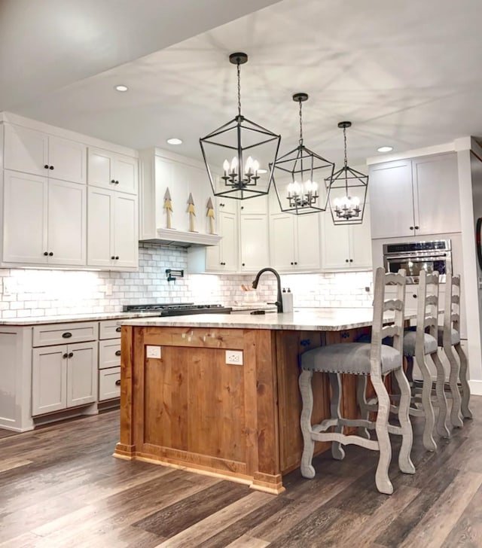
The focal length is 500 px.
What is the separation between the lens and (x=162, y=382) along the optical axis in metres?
3.04

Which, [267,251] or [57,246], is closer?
[57,246]

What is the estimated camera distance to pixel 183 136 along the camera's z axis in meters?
4.94

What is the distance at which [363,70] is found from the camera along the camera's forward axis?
351 cm

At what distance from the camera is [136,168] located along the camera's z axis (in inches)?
212

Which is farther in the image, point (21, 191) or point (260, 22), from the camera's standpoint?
point (21, 191)

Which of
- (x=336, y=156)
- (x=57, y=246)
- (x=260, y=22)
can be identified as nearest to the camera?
(x=260, y=22)

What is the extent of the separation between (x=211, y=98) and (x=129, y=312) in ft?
7.82

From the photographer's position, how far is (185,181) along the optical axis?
18.7ft

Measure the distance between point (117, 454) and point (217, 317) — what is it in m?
1.07

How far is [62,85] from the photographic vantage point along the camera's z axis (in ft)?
10.2

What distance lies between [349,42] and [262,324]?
190 cm

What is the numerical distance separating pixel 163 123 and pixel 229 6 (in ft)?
7.63

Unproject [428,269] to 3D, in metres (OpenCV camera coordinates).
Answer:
(2.03, -0.05, 5.39)

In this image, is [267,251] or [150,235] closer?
[150,235]

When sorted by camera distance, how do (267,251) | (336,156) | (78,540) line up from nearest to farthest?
(78,540), (336,156), (267,251)

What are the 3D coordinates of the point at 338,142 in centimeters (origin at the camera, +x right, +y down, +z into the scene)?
(101, -137, 516)

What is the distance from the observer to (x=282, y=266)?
6609 mm

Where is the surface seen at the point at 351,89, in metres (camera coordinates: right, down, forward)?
(0.85, -1.43, 3.82)

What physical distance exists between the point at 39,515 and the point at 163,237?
3379 mm

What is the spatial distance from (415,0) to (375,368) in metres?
2.01

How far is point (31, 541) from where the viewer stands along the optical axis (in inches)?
80.3

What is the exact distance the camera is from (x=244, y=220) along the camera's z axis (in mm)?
6758
